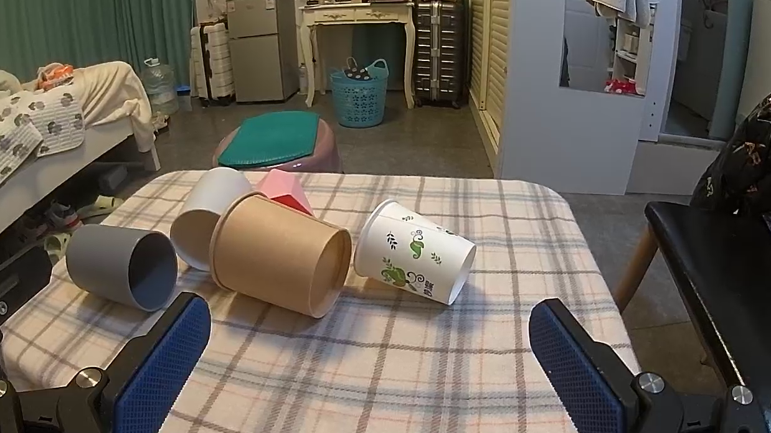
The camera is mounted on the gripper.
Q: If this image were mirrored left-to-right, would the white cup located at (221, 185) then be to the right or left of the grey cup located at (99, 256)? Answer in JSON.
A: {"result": "left"}
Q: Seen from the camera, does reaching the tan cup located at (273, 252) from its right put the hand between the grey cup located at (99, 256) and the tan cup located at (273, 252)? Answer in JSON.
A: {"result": "no"}
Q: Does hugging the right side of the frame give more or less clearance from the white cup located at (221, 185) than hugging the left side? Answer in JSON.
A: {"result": "more"}
